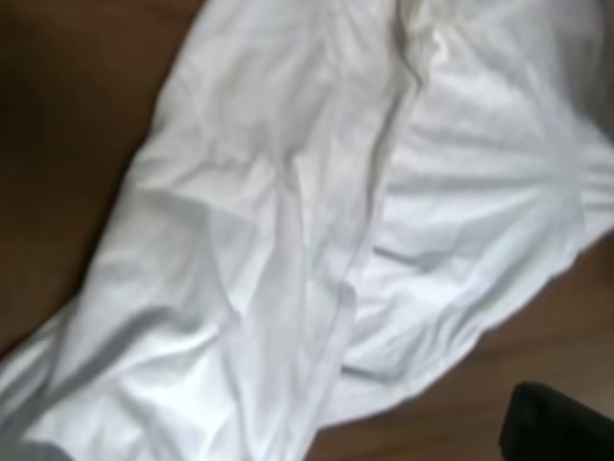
- pixel (88, 356) distance from viewpoint: 278 millimeters.
- pixel (457, 148) distance from viewpoint: 416 millimeters.
- pixel (27, 203) distance from viewpoint: 278 millimeters.
- pixel (298, 278) distance from viewpoint: 341 millimeters.
- pixel (150, 388) distance from viewpoint: 290 millimeters.
